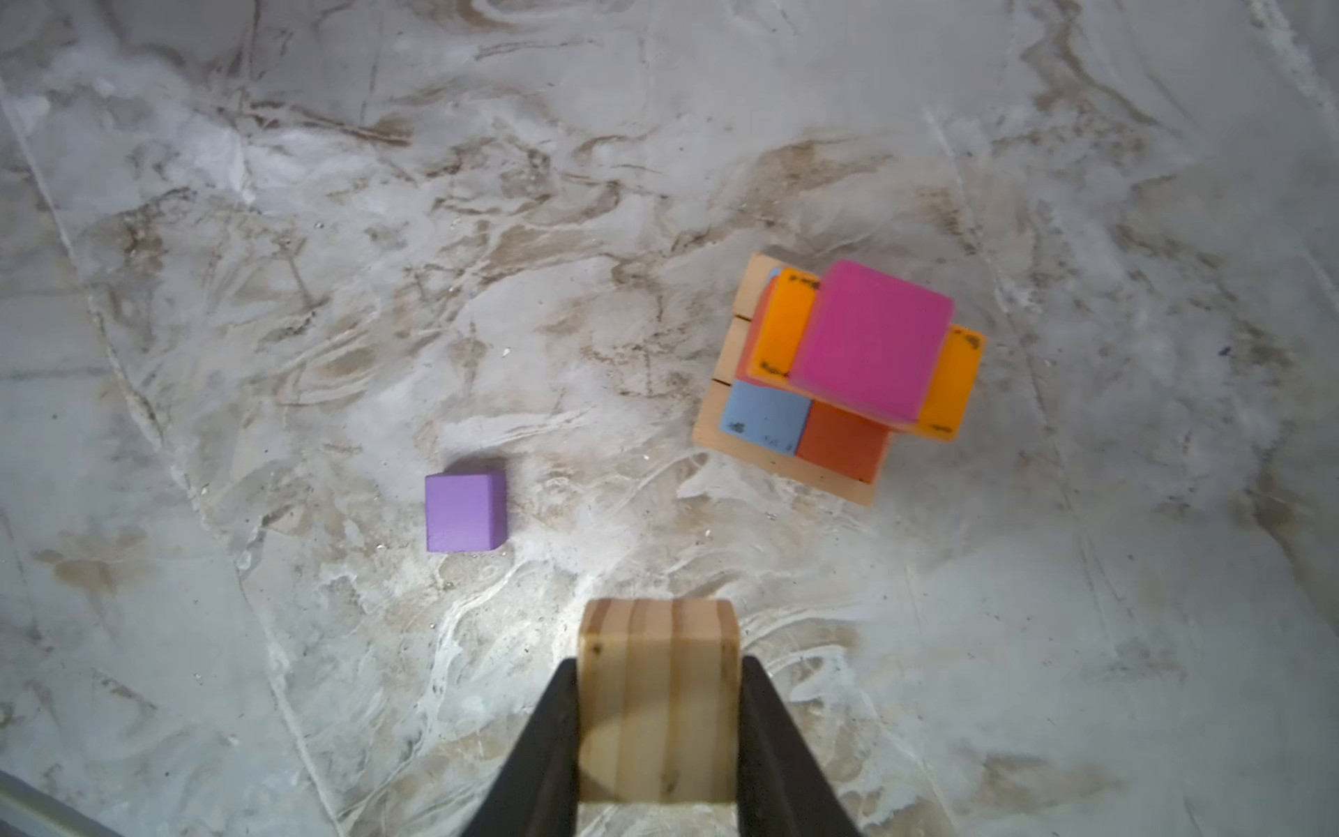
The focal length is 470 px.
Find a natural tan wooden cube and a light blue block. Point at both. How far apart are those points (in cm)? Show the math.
Natural tan wooden cube: at (657, 658), depth ~ 8.0 cm
Light blue block: at (764, 416), depth ~ 17.2 cm
Difference in the image plane ~ 5.4 cm
Depth difference = 17.2 - 8.0 = 9.2 cm
Straight-line distance = sqrt(difference in the image plane**2 + depth difference**2) = sqrt(5.4**2 + 9.2**2) = 10.7 cm
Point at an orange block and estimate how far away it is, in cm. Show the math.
Location: (844, 443)
Edge pixels: (805, 428), (884, 457)
Span in the image = sqrt((884 - 805)**2 + (457 - 428)**2) = 84 px
Real span ~ 3.0 cm
Distance = focal length * real span / span in the image = 470 * 3.0 / 84 = 16.8 cm
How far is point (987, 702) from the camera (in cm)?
19.6
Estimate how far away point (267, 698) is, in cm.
21.5
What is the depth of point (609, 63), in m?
0.207
